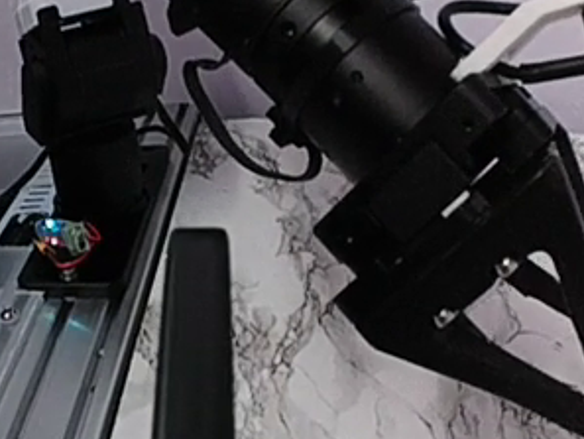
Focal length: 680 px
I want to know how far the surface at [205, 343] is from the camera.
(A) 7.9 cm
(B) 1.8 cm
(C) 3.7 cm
A
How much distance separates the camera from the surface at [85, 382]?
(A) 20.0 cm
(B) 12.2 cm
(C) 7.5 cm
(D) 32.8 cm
D
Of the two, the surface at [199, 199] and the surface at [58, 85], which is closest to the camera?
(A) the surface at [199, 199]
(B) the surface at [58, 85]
B
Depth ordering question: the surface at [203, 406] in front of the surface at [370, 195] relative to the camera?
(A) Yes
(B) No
A
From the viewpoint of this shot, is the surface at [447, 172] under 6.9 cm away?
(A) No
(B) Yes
A
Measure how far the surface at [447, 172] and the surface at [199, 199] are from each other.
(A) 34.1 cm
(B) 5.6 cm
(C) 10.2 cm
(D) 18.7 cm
A
